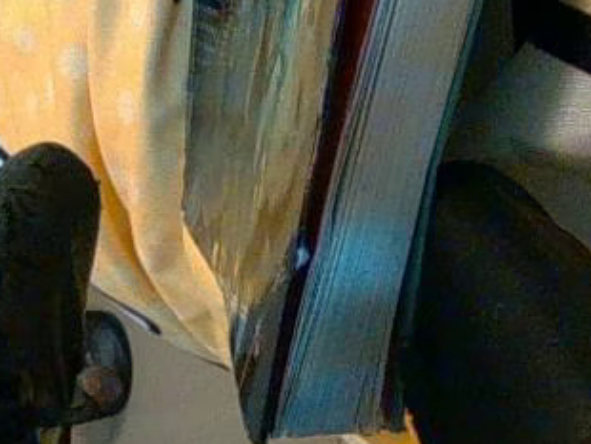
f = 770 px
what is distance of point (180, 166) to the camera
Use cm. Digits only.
22.7
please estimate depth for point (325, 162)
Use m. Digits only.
0.084
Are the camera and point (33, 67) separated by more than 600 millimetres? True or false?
false
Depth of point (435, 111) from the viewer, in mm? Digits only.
83
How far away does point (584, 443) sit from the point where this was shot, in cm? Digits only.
6.7
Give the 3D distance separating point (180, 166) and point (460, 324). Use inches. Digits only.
6.1
